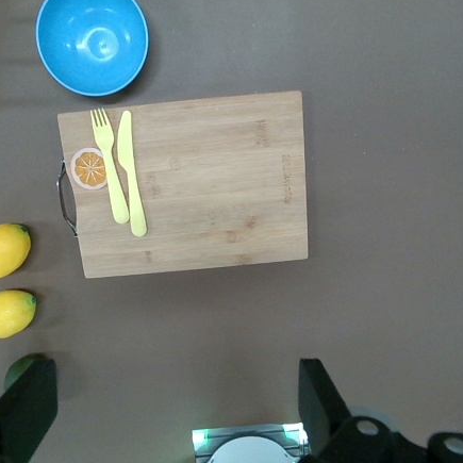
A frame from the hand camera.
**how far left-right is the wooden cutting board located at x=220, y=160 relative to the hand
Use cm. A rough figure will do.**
Probably 3 centimetres right.

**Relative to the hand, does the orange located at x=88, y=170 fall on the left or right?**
Confirmed: left.

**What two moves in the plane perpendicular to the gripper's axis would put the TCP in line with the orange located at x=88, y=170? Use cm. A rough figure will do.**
Move 15 centimetres left and 8 centimetres up.

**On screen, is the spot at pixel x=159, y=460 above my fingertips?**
No.

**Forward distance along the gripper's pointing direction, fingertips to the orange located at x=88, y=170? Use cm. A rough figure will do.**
Around 41 centimetres forward.

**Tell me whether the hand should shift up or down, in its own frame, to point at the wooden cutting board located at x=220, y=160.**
The gripper should go up.

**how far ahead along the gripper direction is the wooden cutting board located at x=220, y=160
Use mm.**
Approx. 413 millimetres.

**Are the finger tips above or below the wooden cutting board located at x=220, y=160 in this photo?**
In the photo, the finger tips are below the wooden cutting board located at x=220, y=160.

